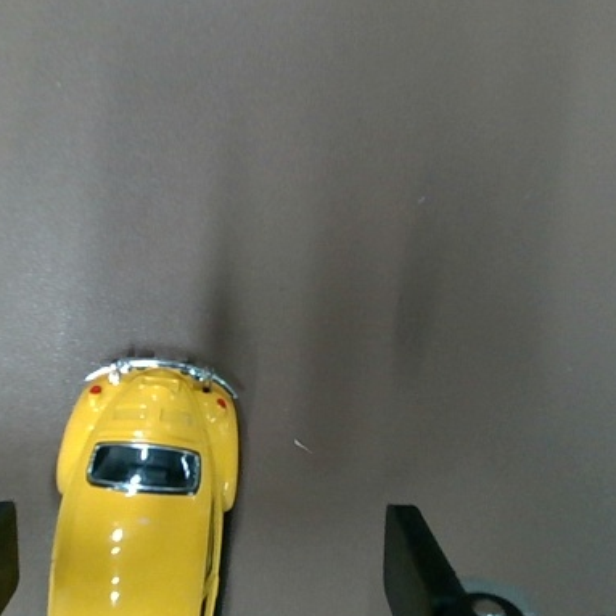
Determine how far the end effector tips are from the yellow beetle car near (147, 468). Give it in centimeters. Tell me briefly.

3.0 centimeters from the fingertips.

